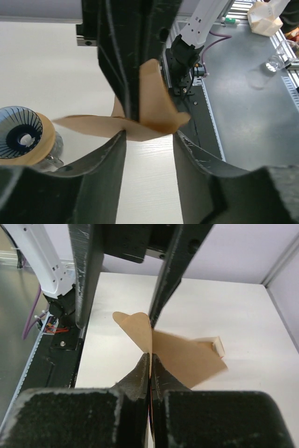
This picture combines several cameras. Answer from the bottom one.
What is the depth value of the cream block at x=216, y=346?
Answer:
448 mm from the camera.
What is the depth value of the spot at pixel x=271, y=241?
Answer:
669 mm from the camera.
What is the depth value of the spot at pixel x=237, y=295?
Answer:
740 mm from the camera.
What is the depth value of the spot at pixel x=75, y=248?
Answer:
121 mm from the camera.
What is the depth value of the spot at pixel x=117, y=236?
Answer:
153 mm from the camera.
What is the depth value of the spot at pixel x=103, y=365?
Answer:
515 mm from the camera.
